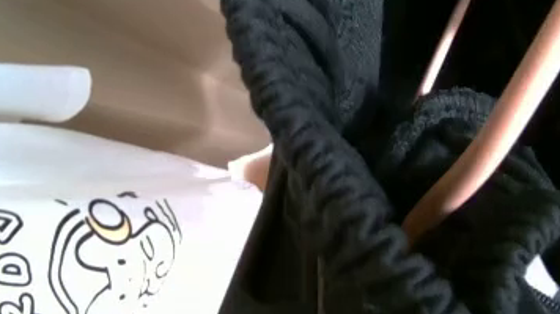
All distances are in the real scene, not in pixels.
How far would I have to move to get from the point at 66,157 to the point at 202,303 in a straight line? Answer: 0.294 m
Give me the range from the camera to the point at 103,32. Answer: 0.665 m
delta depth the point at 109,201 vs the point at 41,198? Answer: 0.073 m
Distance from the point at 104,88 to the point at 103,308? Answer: 0.273 m
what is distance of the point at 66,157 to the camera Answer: 0.549 m
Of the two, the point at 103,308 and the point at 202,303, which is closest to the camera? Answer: The point at 103,308
